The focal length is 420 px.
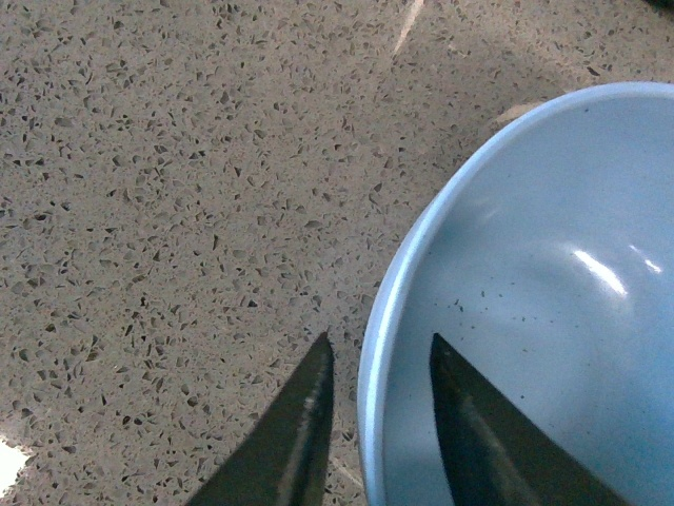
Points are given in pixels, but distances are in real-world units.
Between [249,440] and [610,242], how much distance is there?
0.396 ft

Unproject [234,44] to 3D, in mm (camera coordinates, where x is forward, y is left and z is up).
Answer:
(127, 31, 65)

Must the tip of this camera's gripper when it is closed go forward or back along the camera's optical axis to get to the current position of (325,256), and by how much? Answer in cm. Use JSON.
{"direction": "forward", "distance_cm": 2.4}

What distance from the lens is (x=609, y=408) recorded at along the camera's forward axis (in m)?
0.133

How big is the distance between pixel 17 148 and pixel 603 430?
0.190 metres

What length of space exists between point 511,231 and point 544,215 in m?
0.010

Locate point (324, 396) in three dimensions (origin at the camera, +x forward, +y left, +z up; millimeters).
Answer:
(81, 2, -26)

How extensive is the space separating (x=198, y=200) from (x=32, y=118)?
0.048 metres

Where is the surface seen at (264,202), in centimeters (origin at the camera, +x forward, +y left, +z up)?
(12.3, 2.1, 1.6)

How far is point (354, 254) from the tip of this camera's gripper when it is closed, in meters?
0.034

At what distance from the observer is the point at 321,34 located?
134 millimetres

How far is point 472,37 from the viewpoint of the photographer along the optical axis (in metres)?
0.147

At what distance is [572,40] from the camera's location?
6.17 inches

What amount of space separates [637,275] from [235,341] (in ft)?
0.406

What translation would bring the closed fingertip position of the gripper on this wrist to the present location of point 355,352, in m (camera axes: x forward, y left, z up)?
(0.022, 0.003, -0.006)

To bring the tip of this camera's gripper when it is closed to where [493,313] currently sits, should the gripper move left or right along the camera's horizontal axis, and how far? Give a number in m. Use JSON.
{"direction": "right", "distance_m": 0.040}

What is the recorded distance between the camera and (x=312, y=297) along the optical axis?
12.3cm

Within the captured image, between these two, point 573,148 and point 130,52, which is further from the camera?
point 130,52

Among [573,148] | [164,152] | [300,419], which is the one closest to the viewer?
[300,419]

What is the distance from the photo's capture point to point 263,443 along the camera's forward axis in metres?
0.065

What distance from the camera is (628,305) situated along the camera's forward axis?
13.3cm

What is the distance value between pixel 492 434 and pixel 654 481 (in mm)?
90

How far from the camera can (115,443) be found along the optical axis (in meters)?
0.107

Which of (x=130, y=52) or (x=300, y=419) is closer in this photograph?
(x=300, y=419)

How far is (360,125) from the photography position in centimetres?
13.3

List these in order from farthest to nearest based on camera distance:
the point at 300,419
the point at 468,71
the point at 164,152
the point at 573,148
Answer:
1. the point at 468,71
2. the point at 164,152
3. the point at 573,148
4. the point at 300,419

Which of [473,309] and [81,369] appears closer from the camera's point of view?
[81,369]
